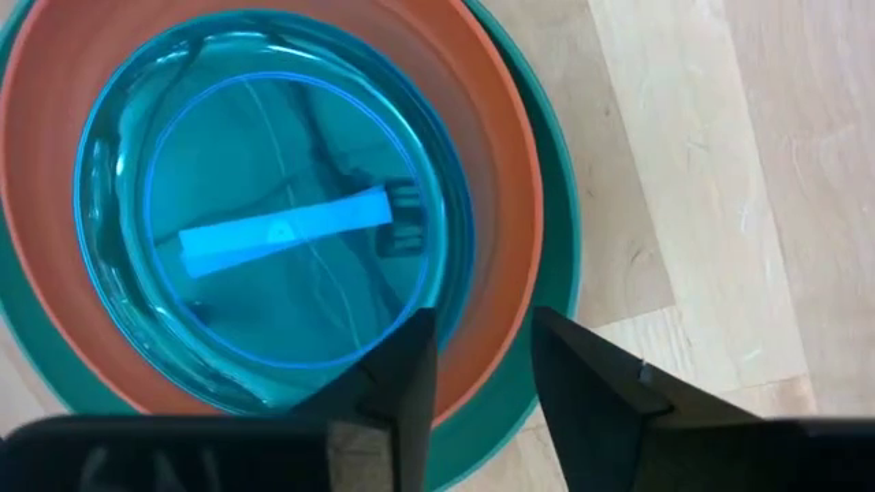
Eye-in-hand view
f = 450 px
The axial distance from the jaws to the red-orange plate near (499,193) is 2 inches.
To bring the tool in line with the red-orange plate near (499,193), nudge it right.
